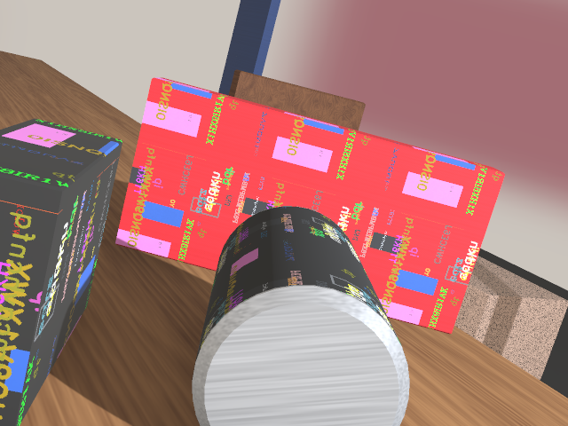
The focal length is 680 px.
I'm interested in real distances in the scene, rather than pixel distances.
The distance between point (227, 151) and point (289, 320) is 0.204m.
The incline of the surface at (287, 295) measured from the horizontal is 50°.
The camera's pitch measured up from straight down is 78°.
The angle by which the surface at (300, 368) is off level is 90°.
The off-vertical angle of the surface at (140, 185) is 0°.
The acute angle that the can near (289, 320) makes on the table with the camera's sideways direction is 88°.
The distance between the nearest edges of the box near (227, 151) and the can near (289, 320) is 0.073m.
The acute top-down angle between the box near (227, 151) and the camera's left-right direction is 3°.
